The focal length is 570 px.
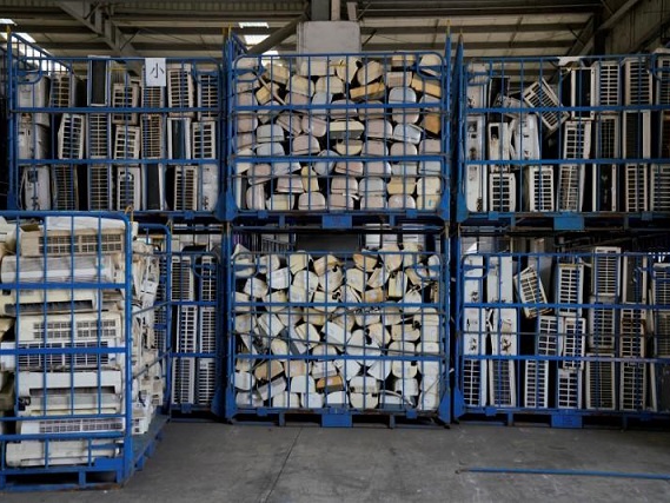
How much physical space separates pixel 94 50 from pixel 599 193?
1344 centimetres

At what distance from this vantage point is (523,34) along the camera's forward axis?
13.7 metres

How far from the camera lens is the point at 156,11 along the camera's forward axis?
12.6 metres

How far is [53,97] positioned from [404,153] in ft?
14.8

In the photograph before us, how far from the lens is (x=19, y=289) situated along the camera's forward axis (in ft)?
15.4

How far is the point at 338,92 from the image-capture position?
6876 mm

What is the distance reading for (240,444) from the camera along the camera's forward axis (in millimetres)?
6115

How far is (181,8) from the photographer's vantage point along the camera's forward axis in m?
12.1

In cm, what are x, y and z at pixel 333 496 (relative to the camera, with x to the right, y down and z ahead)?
(-1, 205, 474)

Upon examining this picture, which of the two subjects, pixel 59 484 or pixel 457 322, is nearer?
pixel 59 484

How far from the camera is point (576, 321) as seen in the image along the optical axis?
6.78 meters

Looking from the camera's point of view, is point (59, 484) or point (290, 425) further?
point (290, 425)

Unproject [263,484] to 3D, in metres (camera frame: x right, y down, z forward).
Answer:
(-0.63, 2.04, 4.98)

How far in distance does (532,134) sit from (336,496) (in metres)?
4.77

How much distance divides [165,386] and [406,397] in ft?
9.48

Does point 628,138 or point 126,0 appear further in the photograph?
point 126,0

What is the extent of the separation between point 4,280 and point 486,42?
12648mm

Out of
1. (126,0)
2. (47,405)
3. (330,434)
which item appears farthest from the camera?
(126,0)

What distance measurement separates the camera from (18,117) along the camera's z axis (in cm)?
718

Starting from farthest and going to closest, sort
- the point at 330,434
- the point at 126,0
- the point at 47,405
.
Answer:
the point at 126,0 → the point at 330,434 → the point at 47,405

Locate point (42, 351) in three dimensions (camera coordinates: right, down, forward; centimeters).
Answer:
(-241, 83, 472)

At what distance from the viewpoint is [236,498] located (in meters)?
4.69

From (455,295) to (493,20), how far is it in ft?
28.0
